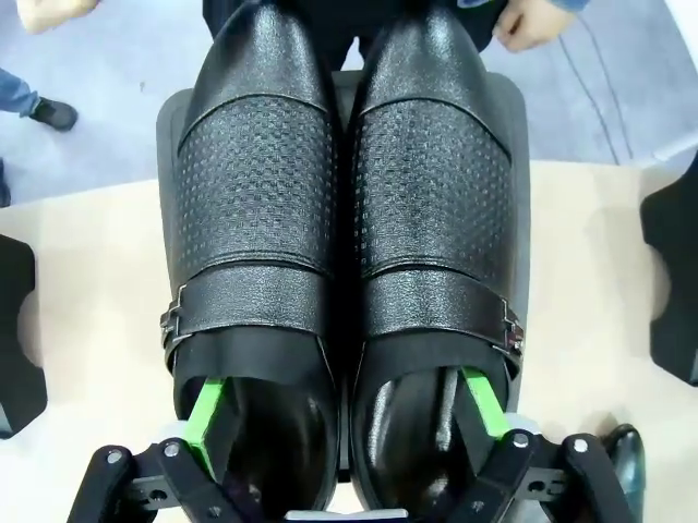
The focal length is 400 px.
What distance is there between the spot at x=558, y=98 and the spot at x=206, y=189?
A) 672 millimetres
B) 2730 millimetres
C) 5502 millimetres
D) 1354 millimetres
D

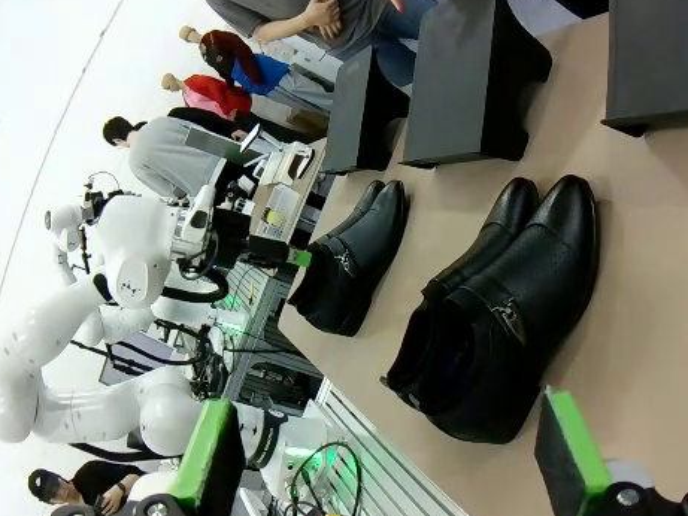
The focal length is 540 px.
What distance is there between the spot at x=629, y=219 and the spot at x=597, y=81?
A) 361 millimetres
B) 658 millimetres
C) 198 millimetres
C

